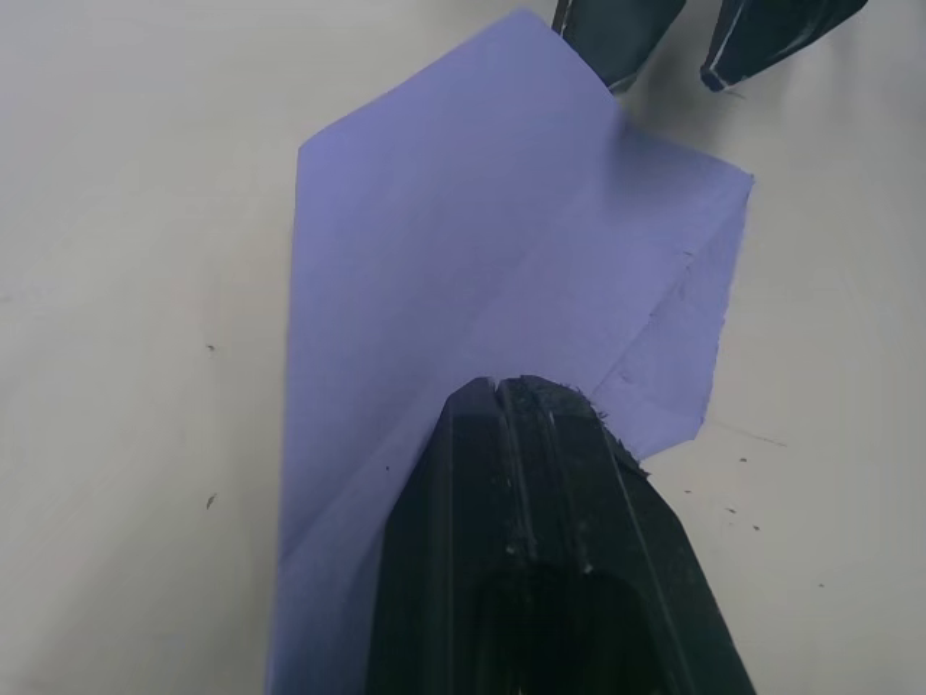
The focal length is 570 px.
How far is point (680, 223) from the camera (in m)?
0.114
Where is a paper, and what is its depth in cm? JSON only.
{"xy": [494, 228], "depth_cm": 11.0}
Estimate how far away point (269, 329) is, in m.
0.099
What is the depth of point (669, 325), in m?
0.106
